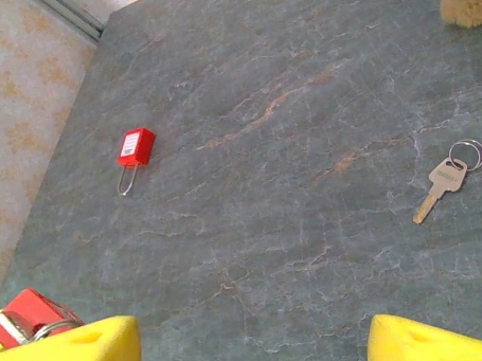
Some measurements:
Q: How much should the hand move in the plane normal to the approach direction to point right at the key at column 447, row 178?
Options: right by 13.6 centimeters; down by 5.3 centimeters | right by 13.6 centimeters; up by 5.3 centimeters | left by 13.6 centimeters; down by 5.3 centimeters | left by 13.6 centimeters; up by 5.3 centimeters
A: right by 13.6 centimeters; down by 5.3 centimeters
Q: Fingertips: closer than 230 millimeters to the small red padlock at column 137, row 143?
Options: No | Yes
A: No
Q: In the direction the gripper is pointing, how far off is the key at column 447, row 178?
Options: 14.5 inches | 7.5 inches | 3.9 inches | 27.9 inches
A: 7.5 inches
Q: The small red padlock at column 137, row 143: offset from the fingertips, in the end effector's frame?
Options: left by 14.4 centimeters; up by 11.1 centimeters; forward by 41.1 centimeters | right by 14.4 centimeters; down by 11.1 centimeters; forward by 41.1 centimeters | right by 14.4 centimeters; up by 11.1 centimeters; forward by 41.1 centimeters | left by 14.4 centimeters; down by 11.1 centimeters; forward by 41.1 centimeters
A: left by 14.4 centimeters; down by 11.1 centimeters; forward by 41.1 centimeters
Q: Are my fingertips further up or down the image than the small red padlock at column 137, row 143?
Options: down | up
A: down
